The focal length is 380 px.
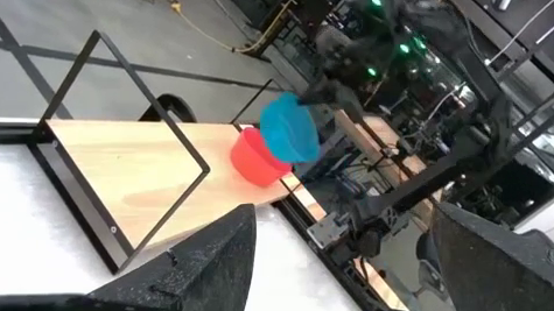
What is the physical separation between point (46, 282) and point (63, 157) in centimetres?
14.6

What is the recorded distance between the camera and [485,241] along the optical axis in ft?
0.248

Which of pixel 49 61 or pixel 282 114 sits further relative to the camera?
pixel 49 61

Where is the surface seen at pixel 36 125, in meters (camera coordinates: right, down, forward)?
(-0.292, -0.037, 0.486)

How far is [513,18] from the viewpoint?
3547 mm

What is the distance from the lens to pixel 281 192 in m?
0.762

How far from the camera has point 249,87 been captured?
13.817 ft

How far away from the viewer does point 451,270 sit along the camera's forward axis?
89 mm

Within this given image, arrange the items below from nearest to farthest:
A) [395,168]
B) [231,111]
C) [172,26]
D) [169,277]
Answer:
1. [169,277]
2. [395,168]
3. [231,111]
4. [172,26]

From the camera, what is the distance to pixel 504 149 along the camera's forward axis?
24.60 inches

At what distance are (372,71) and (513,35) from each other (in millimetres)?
3864

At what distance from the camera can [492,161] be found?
0.638 meters

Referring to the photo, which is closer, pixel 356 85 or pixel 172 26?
pixel 356 85

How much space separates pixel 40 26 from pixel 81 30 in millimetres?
313

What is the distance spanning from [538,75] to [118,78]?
3.766 m

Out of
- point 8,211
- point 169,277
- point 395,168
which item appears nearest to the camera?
point 169,277

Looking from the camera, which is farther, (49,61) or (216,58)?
(216,58)

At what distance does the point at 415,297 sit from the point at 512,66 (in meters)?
2.652

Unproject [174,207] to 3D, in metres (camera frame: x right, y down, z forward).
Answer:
(-0.114, 0.059, 0.434)

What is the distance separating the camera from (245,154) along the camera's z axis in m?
0.689

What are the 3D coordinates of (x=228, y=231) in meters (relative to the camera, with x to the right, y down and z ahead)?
(-0.011, 0.017, 0.085)

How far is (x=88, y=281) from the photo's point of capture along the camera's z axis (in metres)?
0.416
